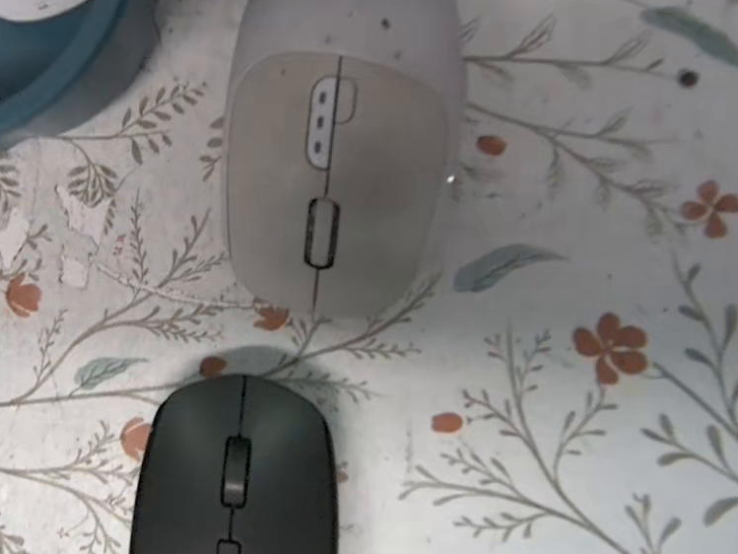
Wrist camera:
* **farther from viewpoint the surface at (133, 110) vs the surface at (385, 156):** surface at (133, 110)
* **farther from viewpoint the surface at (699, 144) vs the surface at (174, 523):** surface at (699, 144)
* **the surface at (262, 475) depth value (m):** 0.186
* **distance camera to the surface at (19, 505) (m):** 0.203
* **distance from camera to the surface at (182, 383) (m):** 0.206
